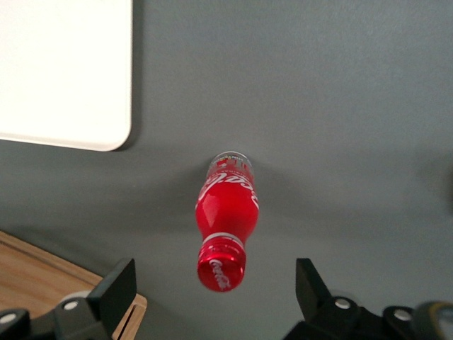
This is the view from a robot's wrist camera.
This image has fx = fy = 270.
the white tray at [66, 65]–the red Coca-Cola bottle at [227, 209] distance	0.237m
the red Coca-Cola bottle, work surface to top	0.179m
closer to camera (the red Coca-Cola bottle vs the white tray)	the red Coca-Cola bottle
